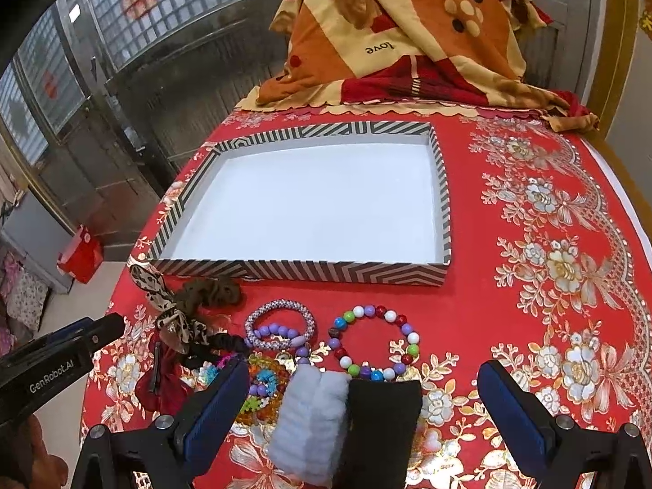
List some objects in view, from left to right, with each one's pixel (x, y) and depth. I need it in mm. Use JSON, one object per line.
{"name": "leopard print scrunchie", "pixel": [188, 330], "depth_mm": 188}
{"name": "dark brown scrunchie", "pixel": [220, 292], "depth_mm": 234}
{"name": "braided grey bracelet", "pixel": [254, 337], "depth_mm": 216}
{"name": "colorful beaded bracelet", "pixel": [270, 379], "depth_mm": 201}
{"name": "white striped box", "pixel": [431, 274], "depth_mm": 218}

